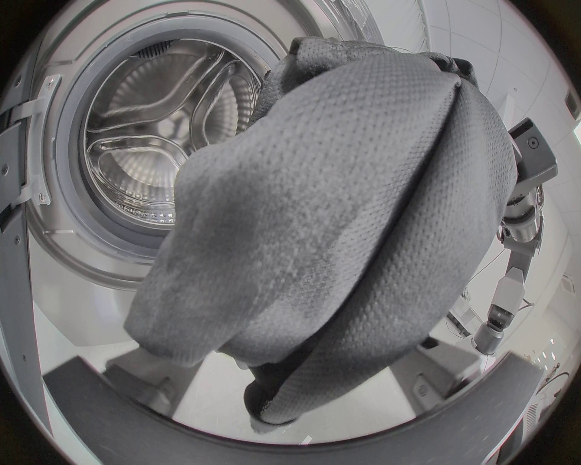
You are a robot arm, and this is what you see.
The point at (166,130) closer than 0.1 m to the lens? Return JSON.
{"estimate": false}

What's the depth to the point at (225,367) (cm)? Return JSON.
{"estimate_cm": 34.5}

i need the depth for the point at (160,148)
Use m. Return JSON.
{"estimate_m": 0.311}

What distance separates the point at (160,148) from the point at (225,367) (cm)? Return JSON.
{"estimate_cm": 63.2}

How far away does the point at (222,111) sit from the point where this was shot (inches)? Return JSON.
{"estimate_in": 13.9}

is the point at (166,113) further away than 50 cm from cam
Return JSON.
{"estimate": false}

